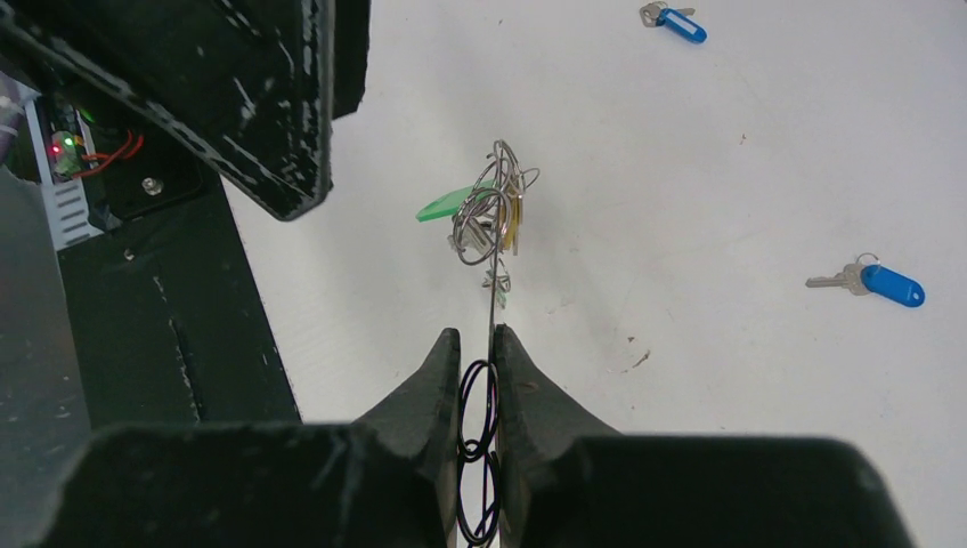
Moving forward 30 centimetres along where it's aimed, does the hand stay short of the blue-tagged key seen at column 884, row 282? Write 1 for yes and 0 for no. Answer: 0
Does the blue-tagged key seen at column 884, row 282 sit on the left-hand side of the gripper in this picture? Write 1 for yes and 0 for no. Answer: 0
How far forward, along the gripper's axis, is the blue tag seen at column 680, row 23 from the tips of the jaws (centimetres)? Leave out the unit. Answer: 37.8
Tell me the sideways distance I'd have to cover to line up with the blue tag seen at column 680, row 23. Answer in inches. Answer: right 7.0
